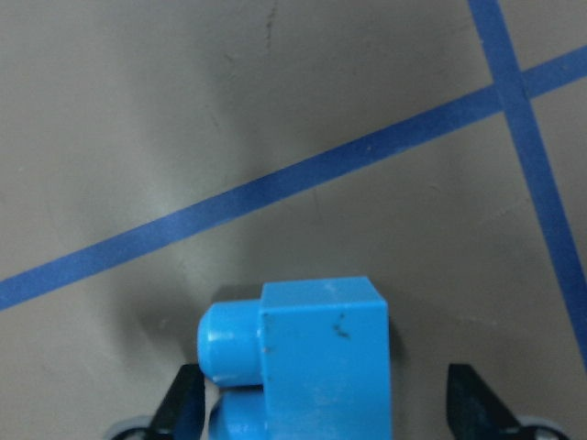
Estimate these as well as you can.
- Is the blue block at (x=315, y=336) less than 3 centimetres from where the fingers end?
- No
